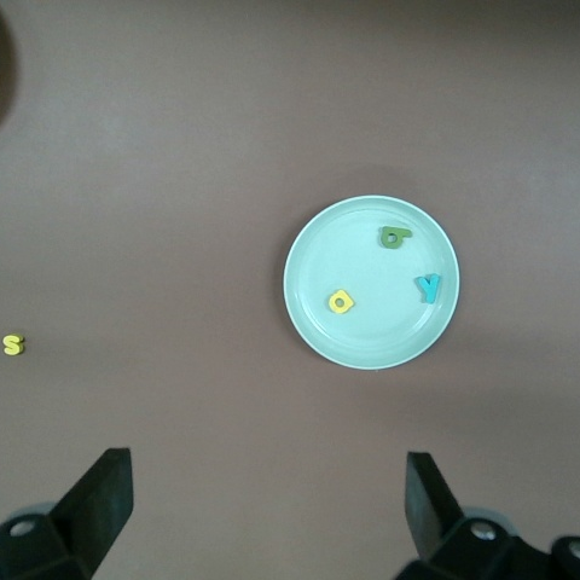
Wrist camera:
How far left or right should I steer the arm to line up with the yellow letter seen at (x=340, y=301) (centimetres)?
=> 5.7 centimetres right, more or less.
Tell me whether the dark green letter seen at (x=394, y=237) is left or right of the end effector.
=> It's right for the dark green letter seen at (x=394, y=237).
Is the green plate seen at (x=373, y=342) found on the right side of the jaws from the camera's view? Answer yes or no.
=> Yes.
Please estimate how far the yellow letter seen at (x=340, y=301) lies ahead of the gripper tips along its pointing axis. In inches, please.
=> 15.3 inches along the approach axis.
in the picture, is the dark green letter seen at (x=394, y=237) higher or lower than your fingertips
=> In the picture, the dark green letter seen at (x=394, y=237) appears higher than the fingertips.
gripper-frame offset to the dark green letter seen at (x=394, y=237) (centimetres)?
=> Using the gripper's own axes, the move from the fingertips to the dark green letter seen at (x=394, y=237) is 11.8 centimetres right, 7.8 centimetres up and 38.2 centimetres forward.
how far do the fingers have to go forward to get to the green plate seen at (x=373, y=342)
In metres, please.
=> Estimated 0.389 metres.
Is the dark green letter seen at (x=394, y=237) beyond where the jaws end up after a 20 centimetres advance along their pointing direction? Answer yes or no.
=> Yes.
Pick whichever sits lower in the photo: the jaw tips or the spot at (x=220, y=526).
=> In the photo, the spot at (x=220, y=526) appears lower than the jaw tips.
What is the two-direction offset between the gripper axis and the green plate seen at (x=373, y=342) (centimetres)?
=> To center the green plate seen at (x=373, y=342) on the tool axis, the gripper moves 9.8 centimetres right and 4.6 centimetres down.
